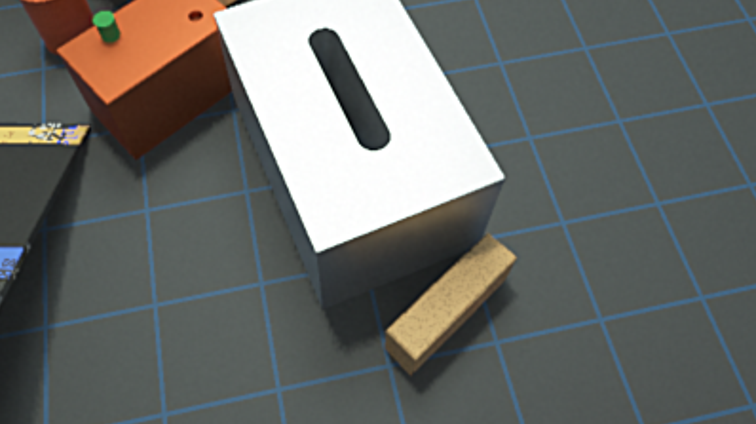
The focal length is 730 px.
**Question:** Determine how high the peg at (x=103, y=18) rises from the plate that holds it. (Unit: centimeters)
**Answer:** 1.1 cm

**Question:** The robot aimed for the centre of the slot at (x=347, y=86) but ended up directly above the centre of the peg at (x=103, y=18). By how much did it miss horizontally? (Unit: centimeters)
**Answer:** 11.8 cm

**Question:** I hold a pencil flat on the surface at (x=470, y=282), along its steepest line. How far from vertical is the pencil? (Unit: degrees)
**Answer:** 90°

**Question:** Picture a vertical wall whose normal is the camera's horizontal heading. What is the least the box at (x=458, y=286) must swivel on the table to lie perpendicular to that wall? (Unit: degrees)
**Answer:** 42°

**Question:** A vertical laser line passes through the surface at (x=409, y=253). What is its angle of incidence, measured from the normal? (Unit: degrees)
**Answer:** 90°

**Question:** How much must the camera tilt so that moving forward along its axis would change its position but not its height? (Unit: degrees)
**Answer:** 64°

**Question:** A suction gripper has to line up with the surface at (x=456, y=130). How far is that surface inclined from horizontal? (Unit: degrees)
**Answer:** 0°

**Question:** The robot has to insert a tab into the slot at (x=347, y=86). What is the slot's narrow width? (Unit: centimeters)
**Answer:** 1.5 cm

